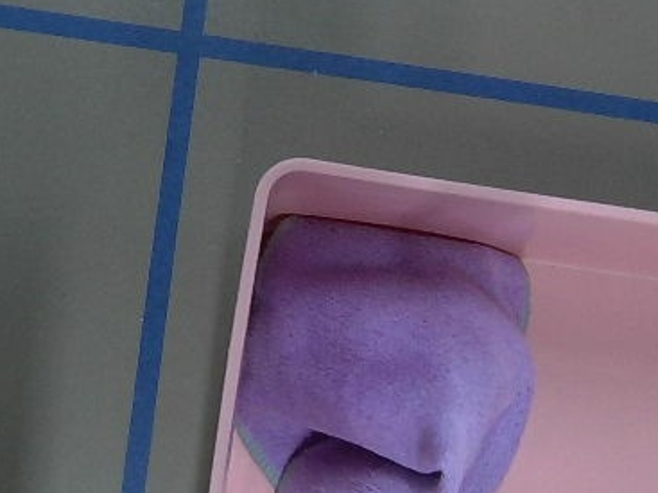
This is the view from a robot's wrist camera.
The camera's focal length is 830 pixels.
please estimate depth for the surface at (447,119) 0.389 metres.
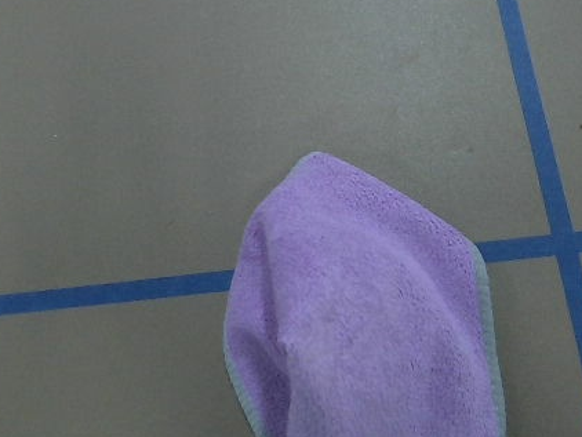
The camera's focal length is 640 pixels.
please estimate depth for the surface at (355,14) 0.346 metres.
